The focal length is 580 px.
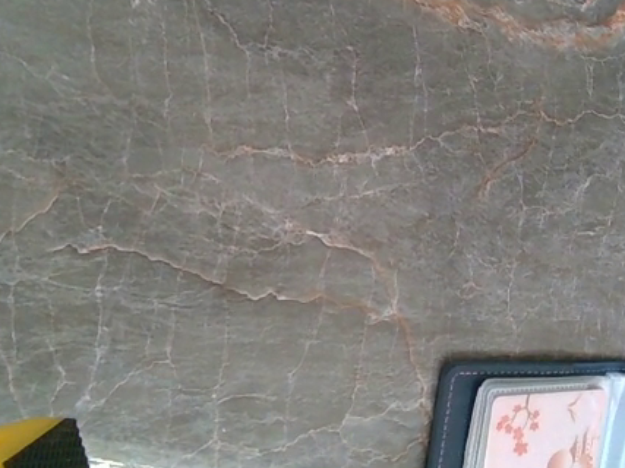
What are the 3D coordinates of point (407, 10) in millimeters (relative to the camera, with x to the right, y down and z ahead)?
(30, -70, 178)

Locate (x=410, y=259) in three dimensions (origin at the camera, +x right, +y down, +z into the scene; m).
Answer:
(0.033, 0.009, 0.190)

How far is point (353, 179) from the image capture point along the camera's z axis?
180 millimetres

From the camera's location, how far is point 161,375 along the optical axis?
170mm

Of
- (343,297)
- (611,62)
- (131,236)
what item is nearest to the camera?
(131,236)

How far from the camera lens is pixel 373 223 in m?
0.184

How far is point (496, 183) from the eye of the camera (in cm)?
19.7

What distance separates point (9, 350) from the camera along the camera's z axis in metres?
0.157

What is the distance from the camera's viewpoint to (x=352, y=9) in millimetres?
172

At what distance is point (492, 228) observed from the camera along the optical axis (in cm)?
19.9

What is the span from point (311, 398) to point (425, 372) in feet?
0.138

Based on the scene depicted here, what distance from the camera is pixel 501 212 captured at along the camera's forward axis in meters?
0.199

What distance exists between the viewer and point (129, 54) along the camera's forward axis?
0.510 ft

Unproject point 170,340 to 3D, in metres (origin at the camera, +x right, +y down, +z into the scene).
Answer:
(-0.041, 0.031, 0.169)

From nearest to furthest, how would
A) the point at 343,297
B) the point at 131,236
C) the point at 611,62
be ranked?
1. the point at 131,236
2. the point at 343,297
3. the point at 611,62

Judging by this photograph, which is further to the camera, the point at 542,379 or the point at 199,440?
the point at 542,379

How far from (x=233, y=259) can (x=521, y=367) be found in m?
0.115

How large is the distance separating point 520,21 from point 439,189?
64mm

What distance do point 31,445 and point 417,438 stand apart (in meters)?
0.148

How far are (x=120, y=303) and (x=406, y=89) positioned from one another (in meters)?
0.107

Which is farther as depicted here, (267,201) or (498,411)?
(498,411)

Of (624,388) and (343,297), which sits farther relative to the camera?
(624,388)

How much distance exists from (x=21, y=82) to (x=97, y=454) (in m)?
0.103
